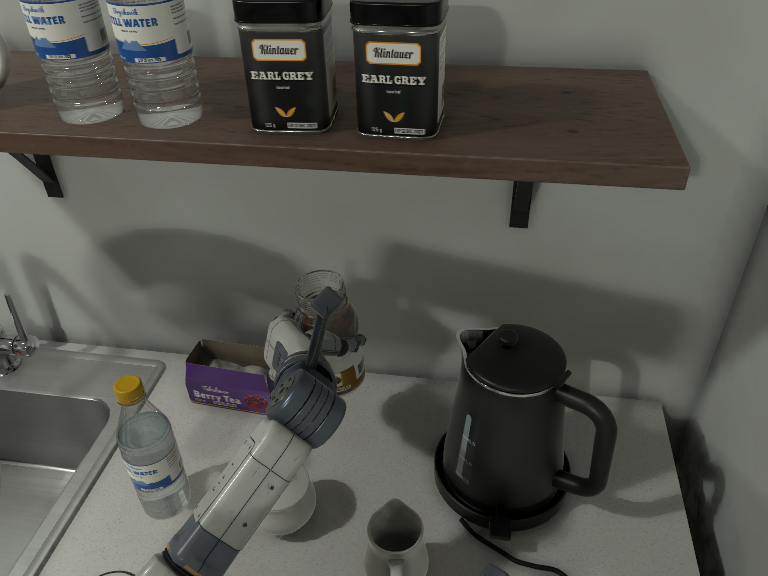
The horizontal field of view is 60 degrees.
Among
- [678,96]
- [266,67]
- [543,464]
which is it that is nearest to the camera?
[266,67]

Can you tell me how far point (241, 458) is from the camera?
616 mm

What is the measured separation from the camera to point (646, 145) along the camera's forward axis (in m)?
0.577

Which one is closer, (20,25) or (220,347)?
(20,25)

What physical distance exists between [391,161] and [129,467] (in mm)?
504

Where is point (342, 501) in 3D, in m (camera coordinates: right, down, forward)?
(-0.055, 0.282, 0.882)

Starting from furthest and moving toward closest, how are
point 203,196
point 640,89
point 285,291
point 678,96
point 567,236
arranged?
point 285,291
point 203,196
point 567,236
point 678,96
point 640,89

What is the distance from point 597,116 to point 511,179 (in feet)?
0.418

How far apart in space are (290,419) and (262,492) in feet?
0.228

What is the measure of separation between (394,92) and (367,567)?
51.5cm

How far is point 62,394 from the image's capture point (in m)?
1.051

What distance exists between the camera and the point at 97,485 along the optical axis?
2.990ft

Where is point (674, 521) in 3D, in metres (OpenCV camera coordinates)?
(0.368, 0.296, 0.847)

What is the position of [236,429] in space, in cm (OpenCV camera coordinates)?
(-21.8, 20.9, 98.7)

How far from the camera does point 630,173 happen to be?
0.554 m

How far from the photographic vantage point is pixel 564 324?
95.8 cm

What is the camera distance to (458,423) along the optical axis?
0.819 metres

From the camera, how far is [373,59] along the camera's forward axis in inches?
22.02

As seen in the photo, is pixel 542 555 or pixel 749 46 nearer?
pixel 749 46

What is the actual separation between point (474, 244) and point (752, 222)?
34.1 cm

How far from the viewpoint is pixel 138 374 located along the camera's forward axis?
3.552 ft

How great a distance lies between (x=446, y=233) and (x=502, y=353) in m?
0.202

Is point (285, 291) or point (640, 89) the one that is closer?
point (640, 89)
